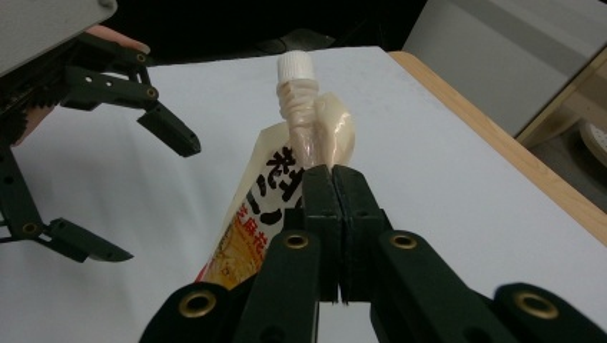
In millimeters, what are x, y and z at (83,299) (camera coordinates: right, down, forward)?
(-135, 79, 190)

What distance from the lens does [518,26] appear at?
1.156 meters

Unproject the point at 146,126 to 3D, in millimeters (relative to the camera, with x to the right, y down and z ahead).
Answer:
(-102, -29, 203)

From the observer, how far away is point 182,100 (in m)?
0.325

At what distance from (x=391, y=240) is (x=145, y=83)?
188 mm

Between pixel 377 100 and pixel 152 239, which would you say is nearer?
pixel 152 239

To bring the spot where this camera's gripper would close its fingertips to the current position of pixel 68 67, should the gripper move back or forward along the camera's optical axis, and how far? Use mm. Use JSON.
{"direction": "forward", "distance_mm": 47}

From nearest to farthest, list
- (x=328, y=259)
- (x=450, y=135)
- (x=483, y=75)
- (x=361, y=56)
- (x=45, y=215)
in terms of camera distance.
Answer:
(x=328, y=259)
(x=45, y=215)
(x=450, y=135)
(x=361, y=56)
(x=483, y=75)

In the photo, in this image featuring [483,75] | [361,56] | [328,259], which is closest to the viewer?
[328,259]

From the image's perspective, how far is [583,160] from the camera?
1.486 meters

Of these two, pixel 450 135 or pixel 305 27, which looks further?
pixel 305 27

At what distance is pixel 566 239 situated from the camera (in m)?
0.302

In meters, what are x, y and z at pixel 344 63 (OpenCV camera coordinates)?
(0.059, -0.153, 0.440)

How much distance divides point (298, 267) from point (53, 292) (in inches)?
8.12

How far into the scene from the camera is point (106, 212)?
0.229m

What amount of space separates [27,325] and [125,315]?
5.0cm

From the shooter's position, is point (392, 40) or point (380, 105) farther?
point (392, 40)

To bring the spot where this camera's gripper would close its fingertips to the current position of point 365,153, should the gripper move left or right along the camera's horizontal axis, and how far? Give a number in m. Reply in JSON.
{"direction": "right", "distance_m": 0.057}

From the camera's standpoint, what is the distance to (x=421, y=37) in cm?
149.1

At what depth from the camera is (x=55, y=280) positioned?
0.194 meters

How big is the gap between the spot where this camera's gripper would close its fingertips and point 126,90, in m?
0.142

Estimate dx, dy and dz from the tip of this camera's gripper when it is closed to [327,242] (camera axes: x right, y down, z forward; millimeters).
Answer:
(-3, 11, -35)

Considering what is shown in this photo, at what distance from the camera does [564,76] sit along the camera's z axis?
110.0 centimetres

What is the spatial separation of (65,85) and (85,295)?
0.127 m

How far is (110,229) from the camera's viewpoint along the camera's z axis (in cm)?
22.2

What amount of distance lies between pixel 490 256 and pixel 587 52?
1191 mm

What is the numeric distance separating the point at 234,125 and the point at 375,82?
0.215 m
